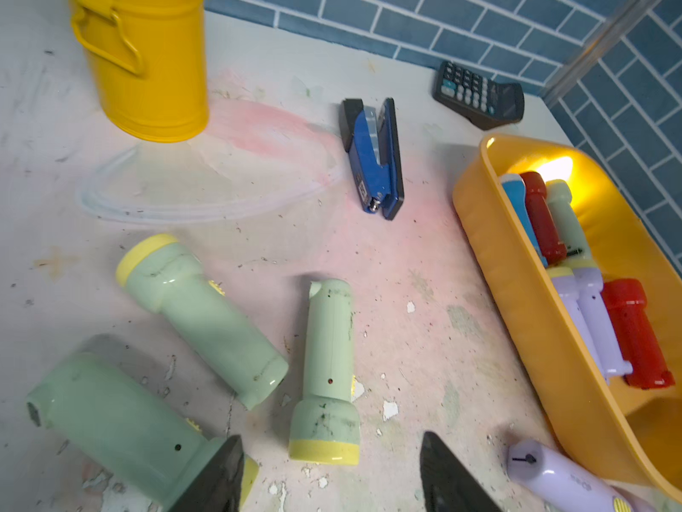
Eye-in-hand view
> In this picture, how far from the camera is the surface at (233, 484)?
Looks like 7.7 centimeters.
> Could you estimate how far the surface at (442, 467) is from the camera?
The camera is 7.3 centimeters from the surface at (442, 467).
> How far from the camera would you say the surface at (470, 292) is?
I'd estimate 31.8 centimeters.
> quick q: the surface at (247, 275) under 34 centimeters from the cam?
yes
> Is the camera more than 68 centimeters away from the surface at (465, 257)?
no
